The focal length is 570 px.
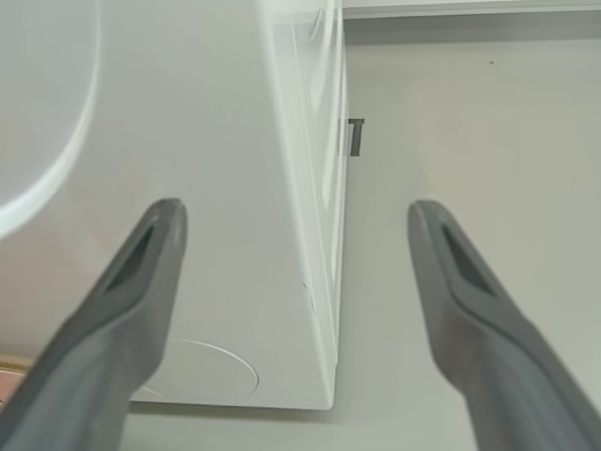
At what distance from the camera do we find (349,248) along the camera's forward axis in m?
0.588

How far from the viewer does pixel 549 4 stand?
30.30 inches

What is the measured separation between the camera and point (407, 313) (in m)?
0.530

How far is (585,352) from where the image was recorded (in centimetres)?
49.4

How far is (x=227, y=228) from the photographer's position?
0.294 meters

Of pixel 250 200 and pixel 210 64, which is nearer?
pixel 210 64

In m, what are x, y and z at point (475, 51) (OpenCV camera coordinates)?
(0.251, -0.250, 0.813)

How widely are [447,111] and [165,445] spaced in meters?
0.506

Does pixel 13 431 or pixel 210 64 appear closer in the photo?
pixel 13 431

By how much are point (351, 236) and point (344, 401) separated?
0.585 ft

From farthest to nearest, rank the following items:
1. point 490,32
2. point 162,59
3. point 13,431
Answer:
1. point 490,32
2. point 162,59
3. point 13,431

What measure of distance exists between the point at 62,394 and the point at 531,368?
55mm

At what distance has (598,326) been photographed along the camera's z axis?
0.510 m

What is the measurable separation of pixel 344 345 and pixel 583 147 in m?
0.374

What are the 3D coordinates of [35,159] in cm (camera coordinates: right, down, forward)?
(-13.8, -3.4, 28.7)

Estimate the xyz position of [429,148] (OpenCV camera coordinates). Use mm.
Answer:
(152, -92, 683)

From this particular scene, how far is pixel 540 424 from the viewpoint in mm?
67

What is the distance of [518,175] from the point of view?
0.640 metres

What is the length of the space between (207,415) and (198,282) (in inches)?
7.47

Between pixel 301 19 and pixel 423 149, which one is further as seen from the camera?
pixel 423 149

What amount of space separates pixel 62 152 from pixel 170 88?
0.082m

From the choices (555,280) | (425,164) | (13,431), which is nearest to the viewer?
(13,431)

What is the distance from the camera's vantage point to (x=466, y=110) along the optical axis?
72.6cm
